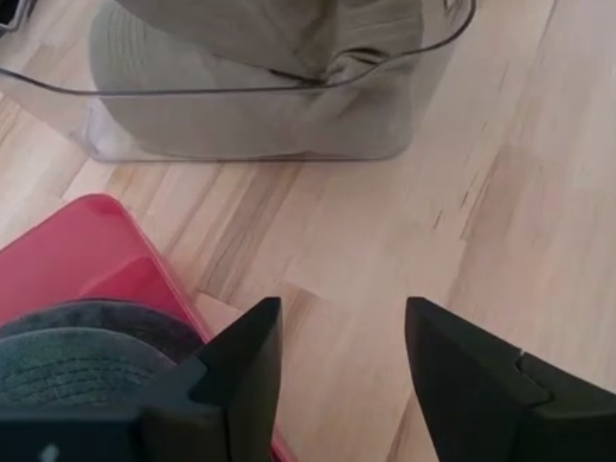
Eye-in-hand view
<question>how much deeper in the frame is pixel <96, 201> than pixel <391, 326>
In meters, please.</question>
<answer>Roughly 0.041 metres.</answer>
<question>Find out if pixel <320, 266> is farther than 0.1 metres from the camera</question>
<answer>yes</answer>
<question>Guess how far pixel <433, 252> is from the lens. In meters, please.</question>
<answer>It's roughly 0.283 metres from the lens.</answer>
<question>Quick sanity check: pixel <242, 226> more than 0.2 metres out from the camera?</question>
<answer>yes</answer>
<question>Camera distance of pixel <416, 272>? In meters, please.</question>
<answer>I'd estimate 0.279 metres.</answer>
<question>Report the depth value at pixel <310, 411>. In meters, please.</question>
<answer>0.254 metres or so.</answer>
